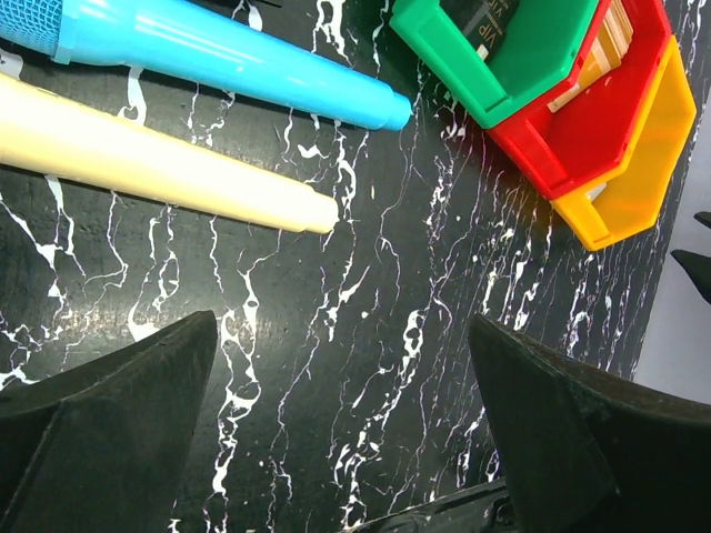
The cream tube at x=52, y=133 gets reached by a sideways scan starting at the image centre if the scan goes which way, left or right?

left

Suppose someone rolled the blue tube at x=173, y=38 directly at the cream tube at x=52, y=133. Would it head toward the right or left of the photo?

left

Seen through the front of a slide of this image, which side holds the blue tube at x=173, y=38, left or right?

left

